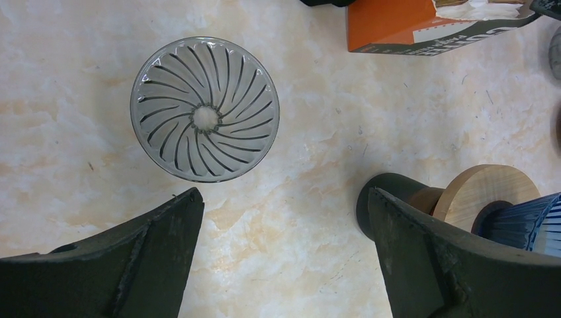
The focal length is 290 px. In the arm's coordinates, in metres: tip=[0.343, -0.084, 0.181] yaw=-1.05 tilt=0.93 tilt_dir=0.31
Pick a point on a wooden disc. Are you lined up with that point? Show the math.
Wooden disc: at (489, 183)
Going straight down, the gripper lands at: (242, 181)
Gap right in the picture: about 0.179 m
Gap up in the picture: about 0.001 m
Picture right, in the arm's axes = (cos(yaw), sin(yaw)) = (cos(-1.05), sin(-1.05)) = (0.498, -0.867)
Picture up, in the arm's axes = (-sin(yaw), cos(yaw)) = (0.867, 0.498)
Move = gap right * picture right + gap up * picture up = 0.179 * (0.498, -0.867) + 0.001 * (0.867, 0.498) = (0.090, -0.155) m
New position = tip + move = (0.343, -0.084) + (0.090, -0.155) = (0.433, -0.239) m
Distance to move = sqrt(0.090^2 + (-0.155)^2) = 0.179 m
Lined up (within 0.02 m)? 0.179 >= 0.02, so no
